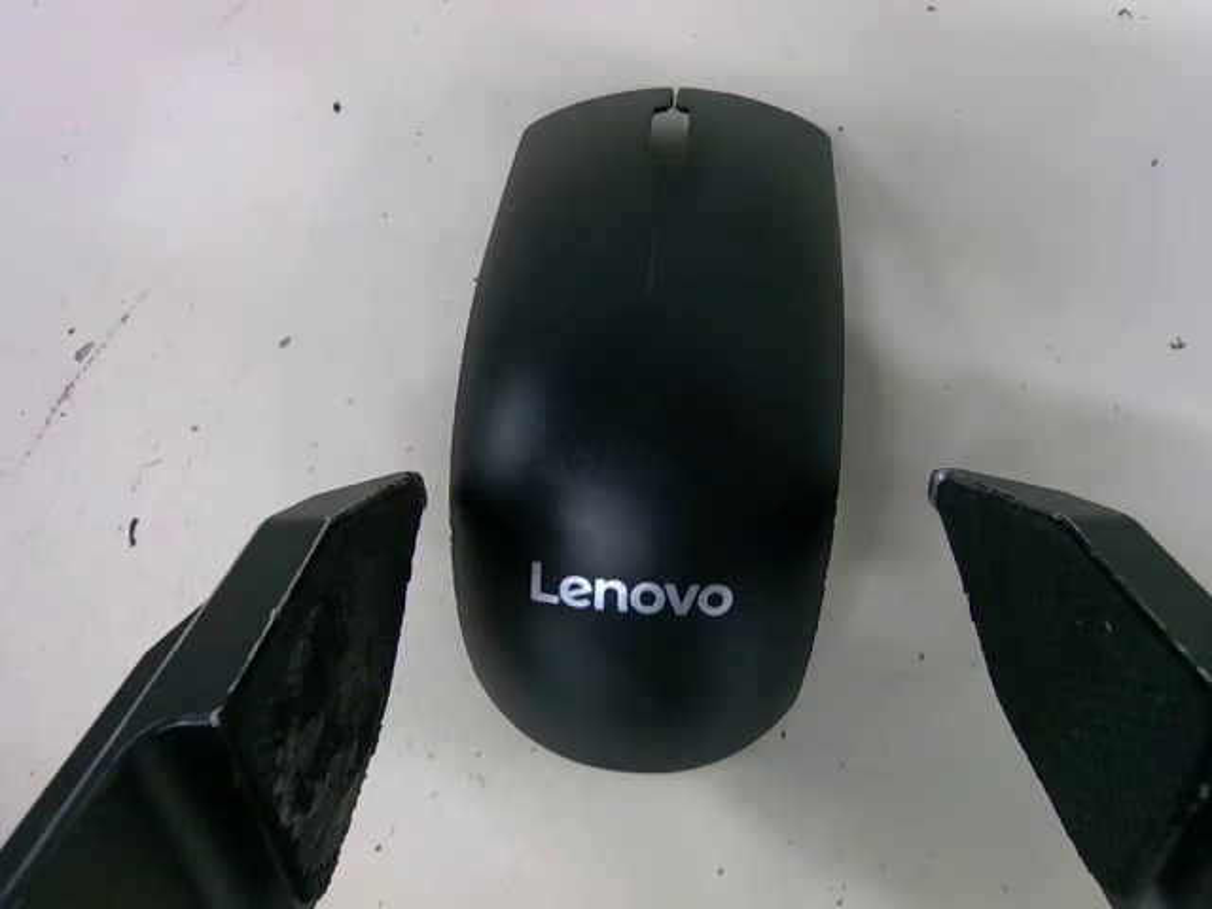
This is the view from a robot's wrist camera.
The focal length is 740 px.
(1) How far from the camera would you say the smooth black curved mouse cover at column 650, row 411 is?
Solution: 3.8 inches
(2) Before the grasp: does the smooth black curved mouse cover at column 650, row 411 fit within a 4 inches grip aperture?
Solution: yes
